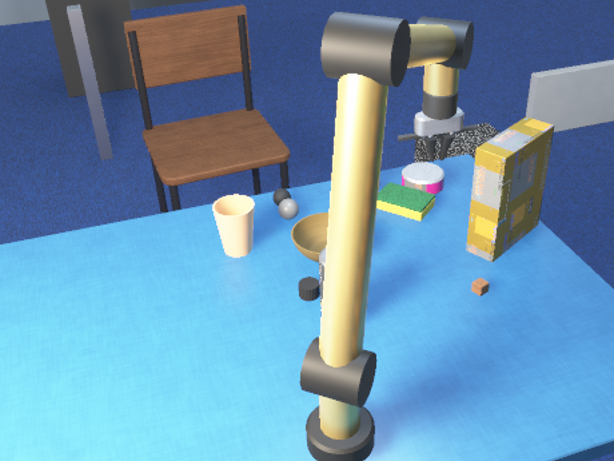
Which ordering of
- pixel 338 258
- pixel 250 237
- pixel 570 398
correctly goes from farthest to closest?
pixel 250 237 → pixel 570 398 → pixel 338 258

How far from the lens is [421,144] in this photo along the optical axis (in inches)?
104.46

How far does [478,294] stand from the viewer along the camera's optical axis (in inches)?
45.10

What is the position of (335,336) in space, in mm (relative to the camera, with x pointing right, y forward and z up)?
(32, 806, -119)

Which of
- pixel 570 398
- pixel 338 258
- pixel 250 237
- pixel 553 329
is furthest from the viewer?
pixel 250 237

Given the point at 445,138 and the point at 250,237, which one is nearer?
the point at 445,138

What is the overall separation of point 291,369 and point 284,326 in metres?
0.092

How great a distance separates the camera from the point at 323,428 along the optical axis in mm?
886

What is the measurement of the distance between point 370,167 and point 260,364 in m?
0.423

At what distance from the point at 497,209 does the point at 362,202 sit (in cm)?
48.2

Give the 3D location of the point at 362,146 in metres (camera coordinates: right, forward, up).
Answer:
(0.056, 0.724, 0.085)

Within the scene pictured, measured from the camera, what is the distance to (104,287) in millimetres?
1207

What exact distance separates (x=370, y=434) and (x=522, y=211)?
0.534m

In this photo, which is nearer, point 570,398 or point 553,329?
point 570,398

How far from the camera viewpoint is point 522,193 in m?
1.198

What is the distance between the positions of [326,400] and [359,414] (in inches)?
2.33

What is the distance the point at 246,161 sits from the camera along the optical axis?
93.55 inches

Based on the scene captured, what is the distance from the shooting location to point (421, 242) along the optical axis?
4.182 feet

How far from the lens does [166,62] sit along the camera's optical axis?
2501mm

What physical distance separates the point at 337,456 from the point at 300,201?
632 mm

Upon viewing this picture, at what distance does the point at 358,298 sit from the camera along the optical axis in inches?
31.13

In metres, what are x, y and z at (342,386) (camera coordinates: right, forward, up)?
(0.040, 0.815, -0.178)
